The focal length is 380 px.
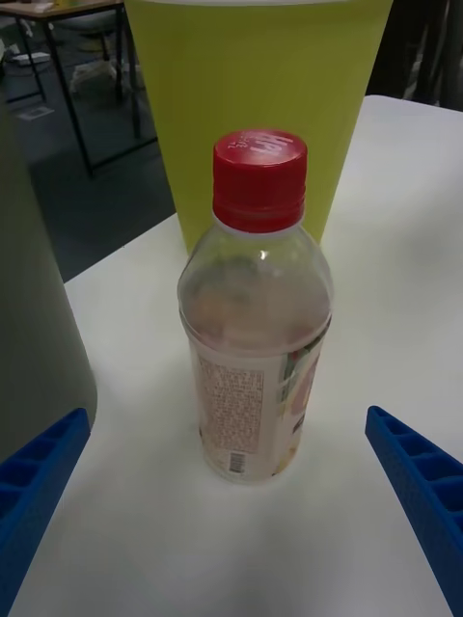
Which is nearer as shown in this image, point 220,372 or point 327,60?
point 220,372

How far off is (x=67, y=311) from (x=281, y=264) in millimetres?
146

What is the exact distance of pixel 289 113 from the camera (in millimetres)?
261

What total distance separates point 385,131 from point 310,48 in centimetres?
48.4

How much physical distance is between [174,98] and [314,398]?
0.807 ft

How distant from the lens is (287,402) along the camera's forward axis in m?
0.181

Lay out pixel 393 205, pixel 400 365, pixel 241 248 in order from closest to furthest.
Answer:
1. pixel 241 248
2. pixel 400 365
3. pixel 393 205

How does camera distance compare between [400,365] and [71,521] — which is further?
[400,365]

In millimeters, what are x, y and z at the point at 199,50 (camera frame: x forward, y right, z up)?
(232, -19, 161)

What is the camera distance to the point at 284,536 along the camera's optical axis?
22.9cm

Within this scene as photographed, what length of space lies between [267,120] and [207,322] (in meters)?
0.182

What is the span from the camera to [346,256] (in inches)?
16.12

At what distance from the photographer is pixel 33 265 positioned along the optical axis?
0.175 metres

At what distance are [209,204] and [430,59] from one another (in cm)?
116.3

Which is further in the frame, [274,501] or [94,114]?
[94,114]

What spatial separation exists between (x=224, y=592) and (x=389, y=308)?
26.6cm

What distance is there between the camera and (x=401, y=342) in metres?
0.328

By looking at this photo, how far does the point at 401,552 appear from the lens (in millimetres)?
222

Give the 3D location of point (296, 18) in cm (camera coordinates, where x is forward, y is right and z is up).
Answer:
(21.4, 3.8, 16.6)

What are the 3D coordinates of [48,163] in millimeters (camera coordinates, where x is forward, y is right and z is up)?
(2144, -1034, 839)

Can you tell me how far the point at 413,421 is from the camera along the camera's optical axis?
0.909 ft

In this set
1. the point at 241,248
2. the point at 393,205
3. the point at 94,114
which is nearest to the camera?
the point at 241,248

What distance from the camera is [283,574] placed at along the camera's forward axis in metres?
0.216
